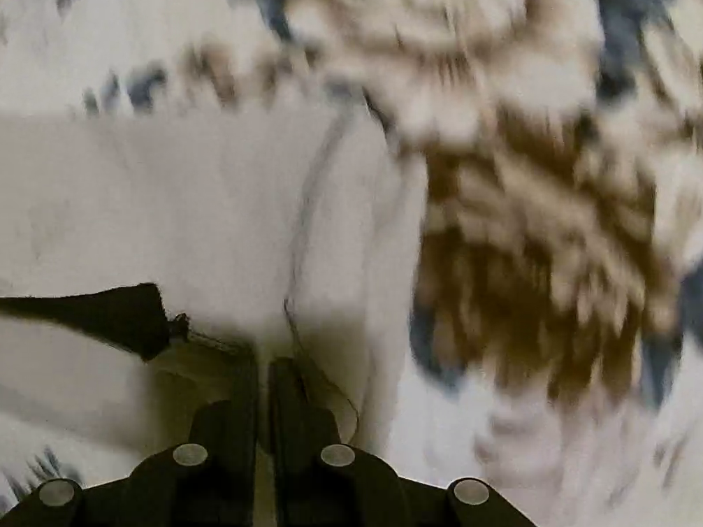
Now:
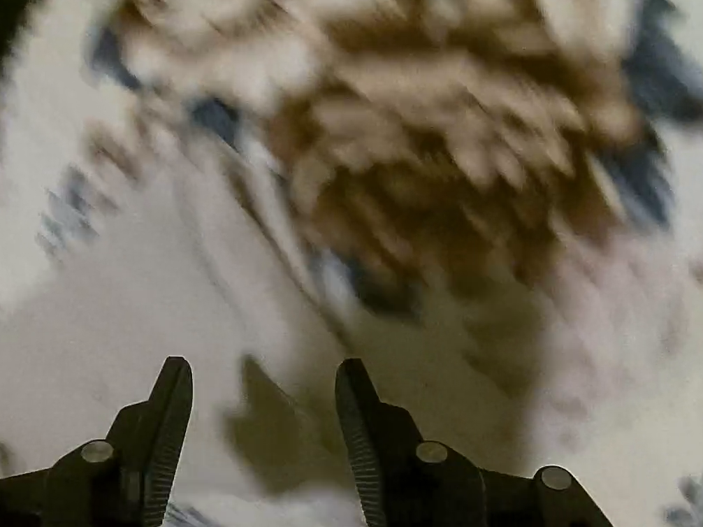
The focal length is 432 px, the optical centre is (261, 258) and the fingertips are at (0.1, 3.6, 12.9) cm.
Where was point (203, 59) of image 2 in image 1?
[373, 60]
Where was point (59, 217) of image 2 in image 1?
[106, 100]
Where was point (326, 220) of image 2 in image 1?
[422, 266]
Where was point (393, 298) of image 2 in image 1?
[445, 365]
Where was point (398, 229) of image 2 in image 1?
[481, 309]
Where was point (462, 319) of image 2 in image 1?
[492, 412]
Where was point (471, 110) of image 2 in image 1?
[579, 250]
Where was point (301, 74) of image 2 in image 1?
[461, 133]
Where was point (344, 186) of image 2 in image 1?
[454, 247]
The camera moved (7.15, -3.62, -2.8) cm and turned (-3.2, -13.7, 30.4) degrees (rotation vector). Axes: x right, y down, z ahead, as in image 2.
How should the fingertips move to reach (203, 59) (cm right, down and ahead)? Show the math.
Same point in image 1: (373, 60)
Lens distortion: large, but it has little effect on this depth
Corrected for the turn = (373, 60) rotated by (3.2, 13.7, -30.4) degrees = (353, -44)
Disparity in x = 353 - 203 = 150 px
Pixels from centre = 353 - 261 = 92 px
Depth = (focal length · move right - pixels from centre · move ahead) / disparity = (432 · 7.15 - 92 · (-2.8)) / 150 = (3088.8 - (-257.6)) / 150 = 3346.4 / 150 = 22.3 cm
Right of the camera ≈ -3.2 cm
Down from the camera ≈ -11.2 cm
From the fingertips = (right, down, depth) - fingertips = (-3.2, -11.2, 22.3) - (0.1, 3.6, 12.9) = (-3.3, -14.8, 9.4) cm
Between the fingers? no
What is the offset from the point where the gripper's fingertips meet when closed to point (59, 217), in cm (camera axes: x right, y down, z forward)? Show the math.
Same point in image 1: (106, 100)
Lens distortion: large, but it has little effect on this depth
Corrected for the turn = (106, 100) rotated by (3.2, 13.7, -30.4) degrees = (149, 155)
Disparity in x = 149 - 59 = 90 px
Pixels from centre = 149 - 261 = -112 px
Depth = (focal length · move right - pixels from centre · move ahead) / disparity = (432 · 7.15 - (-112) · (-2.8)) / 90 = (3088.8 - 313.6) / 90 = 2775.2 / 90 = 30.8 cm
Right of the camera ≈ -15.6 cm
Down from the camera ≈ -3.2 cm
From the fingertips = (right, down, depth) - fingertips = (-15.6, -3.2, 30.8) - (0.1, 3.6, 12.9) = (-15.7, -6.8, 17.9) cm
Between the fingers? no
